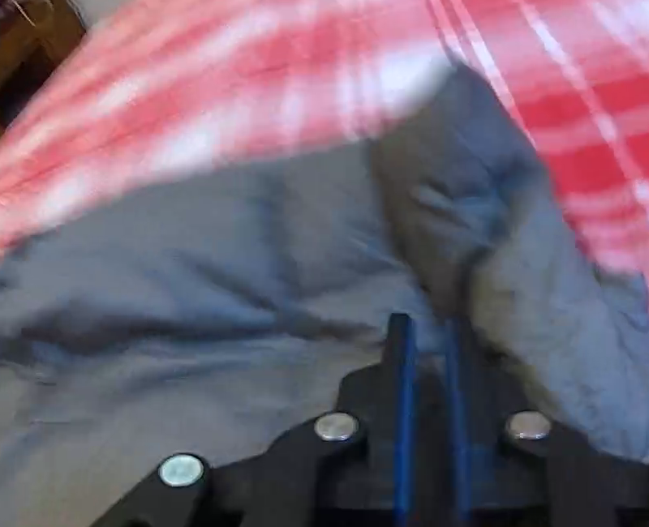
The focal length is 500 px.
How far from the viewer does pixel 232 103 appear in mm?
351

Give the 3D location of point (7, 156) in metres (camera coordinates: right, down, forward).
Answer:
(-0.472, -0.134, 0.609)

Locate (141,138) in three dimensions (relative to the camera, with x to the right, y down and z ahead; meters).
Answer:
(-0.157, -0.099, 0.389)

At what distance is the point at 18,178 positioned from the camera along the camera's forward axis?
50.5 centimetres

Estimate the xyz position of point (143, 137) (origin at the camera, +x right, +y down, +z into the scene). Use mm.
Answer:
(-155, -100, 390)

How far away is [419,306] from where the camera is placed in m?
0.154

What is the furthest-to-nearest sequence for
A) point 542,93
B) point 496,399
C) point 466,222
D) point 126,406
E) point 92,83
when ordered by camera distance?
point 92,83 → point 542,93 → point 126,406 → point 466,222 → point 496,399

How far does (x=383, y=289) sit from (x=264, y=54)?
0.294 metres

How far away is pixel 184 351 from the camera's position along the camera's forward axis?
0.601 ft

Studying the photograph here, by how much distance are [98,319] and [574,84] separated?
0.243 metres

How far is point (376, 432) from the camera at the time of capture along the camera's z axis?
8.3cm

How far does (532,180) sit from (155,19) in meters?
0.744

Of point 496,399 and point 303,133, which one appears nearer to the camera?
point 496,399

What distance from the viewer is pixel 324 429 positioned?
0.081 meters

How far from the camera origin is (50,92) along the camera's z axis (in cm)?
73.8

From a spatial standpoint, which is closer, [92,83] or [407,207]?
[407,207]

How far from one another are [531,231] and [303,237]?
0.081 metres

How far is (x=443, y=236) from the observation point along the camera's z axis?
0.502 feet

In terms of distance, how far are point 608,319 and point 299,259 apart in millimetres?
105

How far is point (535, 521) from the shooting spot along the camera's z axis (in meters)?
0.065

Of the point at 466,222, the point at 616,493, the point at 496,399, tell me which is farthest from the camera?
the point at 466,222

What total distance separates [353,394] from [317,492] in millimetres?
28

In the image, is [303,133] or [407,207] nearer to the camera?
[407,207]
